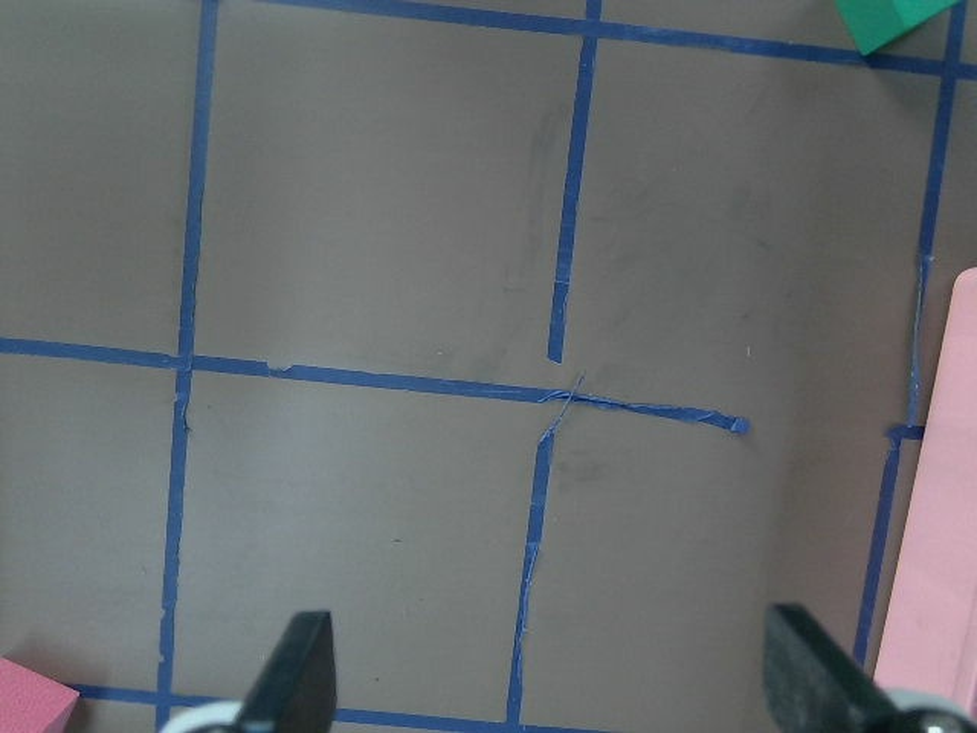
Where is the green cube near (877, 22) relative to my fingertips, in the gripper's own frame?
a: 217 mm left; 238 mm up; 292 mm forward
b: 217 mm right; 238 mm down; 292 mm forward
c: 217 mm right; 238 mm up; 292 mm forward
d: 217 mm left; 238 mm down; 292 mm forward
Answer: c: 217 mm right; 238 mm up; 292 mm forward
